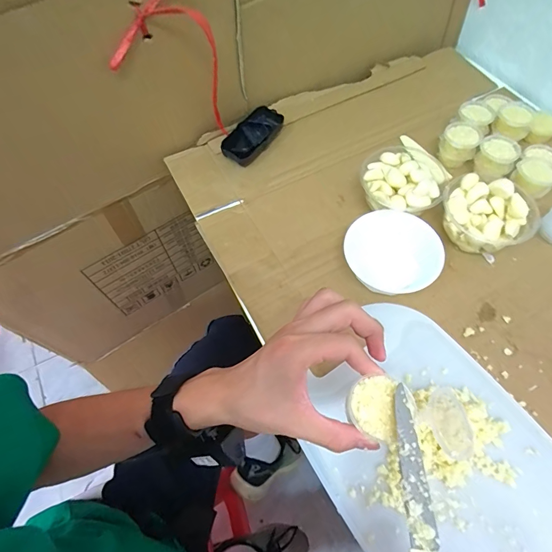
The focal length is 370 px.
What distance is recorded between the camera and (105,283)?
2.291 ft

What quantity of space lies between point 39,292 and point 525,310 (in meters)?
0.72

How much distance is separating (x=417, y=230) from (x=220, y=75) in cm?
34.9

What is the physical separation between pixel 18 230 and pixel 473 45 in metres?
0.82

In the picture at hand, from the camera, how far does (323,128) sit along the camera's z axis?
0.59 m

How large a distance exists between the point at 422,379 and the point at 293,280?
0.613ft

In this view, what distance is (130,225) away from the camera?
2.073ft

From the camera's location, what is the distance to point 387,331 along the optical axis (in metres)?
0.42

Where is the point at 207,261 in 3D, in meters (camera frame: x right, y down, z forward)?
(-0.163, -0.035, 0.870)

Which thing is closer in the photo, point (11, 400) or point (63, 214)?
point (11, 400)

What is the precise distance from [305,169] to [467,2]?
44.0 cm

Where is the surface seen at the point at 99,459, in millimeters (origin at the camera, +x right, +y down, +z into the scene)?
(-160, 166, 332)

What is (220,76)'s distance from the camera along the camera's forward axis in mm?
519

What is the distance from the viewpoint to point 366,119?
602 mm

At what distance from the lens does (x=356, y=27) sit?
1.885 ft

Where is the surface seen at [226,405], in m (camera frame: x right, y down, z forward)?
(-0.038, 0.099, 0.280)

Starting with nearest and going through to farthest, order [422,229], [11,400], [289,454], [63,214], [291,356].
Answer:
[291,356] → [11,400] → [422,229] → [63,214] → [289,454]

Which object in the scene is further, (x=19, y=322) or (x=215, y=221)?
(x=19, y=322)

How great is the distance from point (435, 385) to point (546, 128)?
438mm

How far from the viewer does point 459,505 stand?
1.112 feet

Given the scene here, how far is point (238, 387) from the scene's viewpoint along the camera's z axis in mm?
276

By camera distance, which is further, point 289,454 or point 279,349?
point 289,454

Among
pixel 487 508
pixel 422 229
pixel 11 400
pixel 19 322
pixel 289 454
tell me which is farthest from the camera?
pixel 289 454
